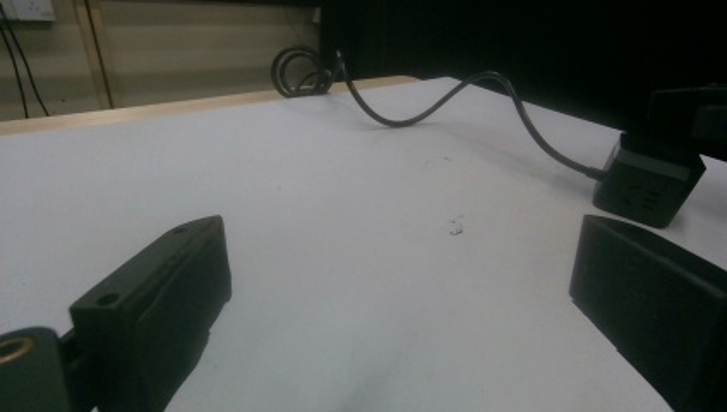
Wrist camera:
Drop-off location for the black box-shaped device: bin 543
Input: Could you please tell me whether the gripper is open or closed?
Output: The gripper is open.
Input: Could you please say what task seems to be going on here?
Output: No clear task can be made out, as the gripper is simply over a white surface and isn't holding anything.
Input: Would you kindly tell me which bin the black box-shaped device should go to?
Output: It should go to bin 543.
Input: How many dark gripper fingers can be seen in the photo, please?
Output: Two dark gripper fingers can be seen.
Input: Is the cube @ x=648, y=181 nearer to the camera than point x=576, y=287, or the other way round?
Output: point x=576, y=287
